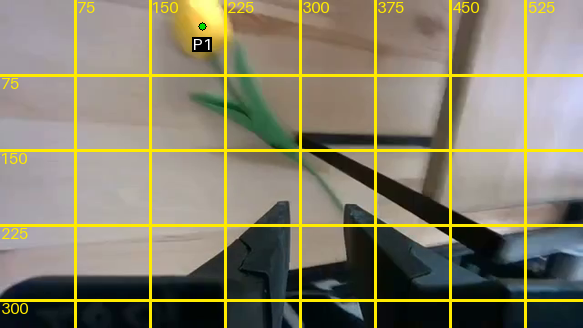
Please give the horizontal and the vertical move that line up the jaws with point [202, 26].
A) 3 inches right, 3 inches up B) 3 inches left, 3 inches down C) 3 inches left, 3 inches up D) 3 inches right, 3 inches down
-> C
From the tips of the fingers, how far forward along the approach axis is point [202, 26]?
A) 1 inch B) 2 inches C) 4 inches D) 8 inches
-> C
